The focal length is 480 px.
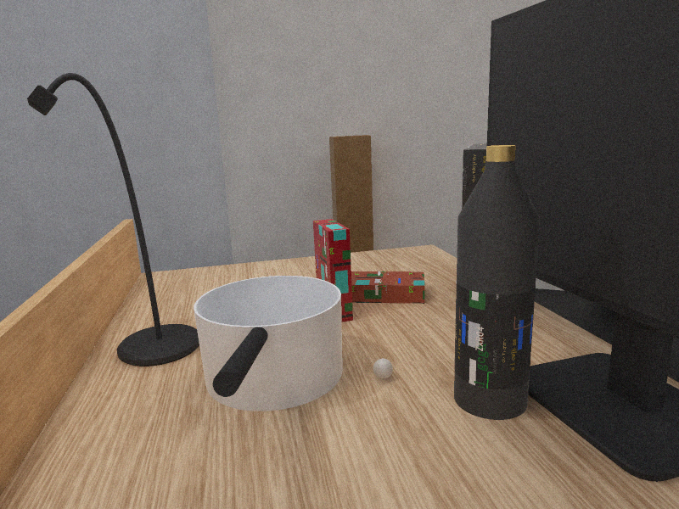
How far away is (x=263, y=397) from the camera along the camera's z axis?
59.1 centimetres

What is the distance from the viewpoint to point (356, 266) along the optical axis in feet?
3.908

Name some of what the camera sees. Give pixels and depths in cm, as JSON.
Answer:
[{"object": "bottle", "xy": [496, 291], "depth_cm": 51.9}, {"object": "box", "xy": [334, 260], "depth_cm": 82.5}, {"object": "monitor", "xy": [602, 204], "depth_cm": 55.9}]

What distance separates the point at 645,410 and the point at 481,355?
19.7 centimetres

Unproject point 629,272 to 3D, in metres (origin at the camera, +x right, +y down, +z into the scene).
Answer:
(0.323, 0.020, 0.533)

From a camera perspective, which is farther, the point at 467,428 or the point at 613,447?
the point at 467,428

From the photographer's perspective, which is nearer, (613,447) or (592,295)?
(613,447)

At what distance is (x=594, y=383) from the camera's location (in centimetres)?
60.9

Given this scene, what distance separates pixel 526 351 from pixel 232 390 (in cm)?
33.8

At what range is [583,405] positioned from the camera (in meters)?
0.562

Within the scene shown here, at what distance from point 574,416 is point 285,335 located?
0.344 meters

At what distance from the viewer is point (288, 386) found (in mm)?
592

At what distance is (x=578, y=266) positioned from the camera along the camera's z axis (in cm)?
60.6

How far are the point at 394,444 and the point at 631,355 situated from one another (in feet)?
0.967

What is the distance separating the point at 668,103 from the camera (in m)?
0.467

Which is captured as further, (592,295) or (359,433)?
(592,295)

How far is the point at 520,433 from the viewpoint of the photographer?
534 millimetres

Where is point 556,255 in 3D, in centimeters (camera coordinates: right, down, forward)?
(29.1, 0.2, 64.2)
